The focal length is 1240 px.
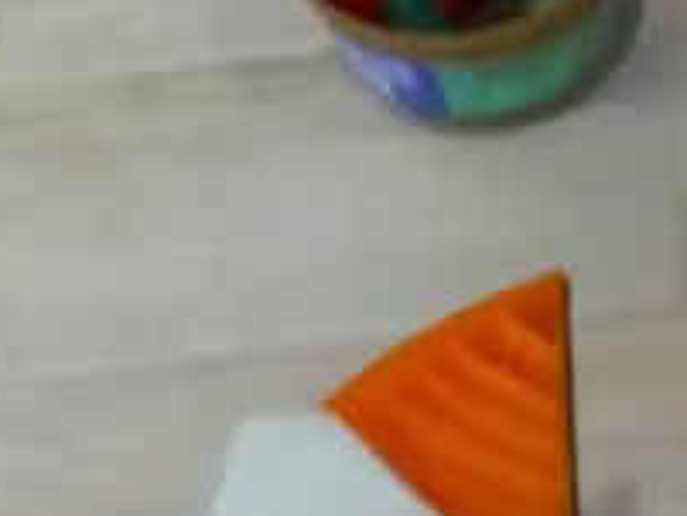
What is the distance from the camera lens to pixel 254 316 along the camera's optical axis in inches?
21.10

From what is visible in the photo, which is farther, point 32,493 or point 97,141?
point 97,141

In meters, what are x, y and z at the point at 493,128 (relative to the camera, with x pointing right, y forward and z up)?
(0.065, 0.537, 0.056)

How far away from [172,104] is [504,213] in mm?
162

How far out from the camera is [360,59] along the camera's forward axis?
49.2cm

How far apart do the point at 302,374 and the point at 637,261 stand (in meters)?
0.145

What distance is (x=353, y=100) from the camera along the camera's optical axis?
55.9cm

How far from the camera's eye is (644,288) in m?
0.496

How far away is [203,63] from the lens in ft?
1.921

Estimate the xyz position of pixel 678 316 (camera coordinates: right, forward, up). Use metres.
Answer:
(0.135, 0.488, -0.024)

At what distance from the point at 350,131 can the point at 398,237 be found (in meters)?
0.056

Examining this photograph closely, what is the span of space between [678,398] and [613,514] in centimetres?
5.2

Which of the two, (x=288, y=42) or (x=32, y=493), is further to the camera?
(x=288, y=42)

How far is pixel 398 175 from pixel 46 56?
0.592ft

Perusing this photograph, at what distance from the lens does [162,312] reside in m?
0.547

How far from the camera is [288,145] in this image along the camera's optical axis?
1.836 ft

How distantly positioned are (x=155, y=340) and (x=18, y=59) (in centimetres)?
15.8

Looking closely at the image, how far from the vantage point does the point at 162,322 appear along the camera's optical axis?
0.545 metres

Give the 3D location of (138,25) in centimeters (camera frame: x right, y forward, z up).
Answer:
(-9.2, 60.1, 10.7)

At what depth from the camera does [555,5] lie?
0.439 m
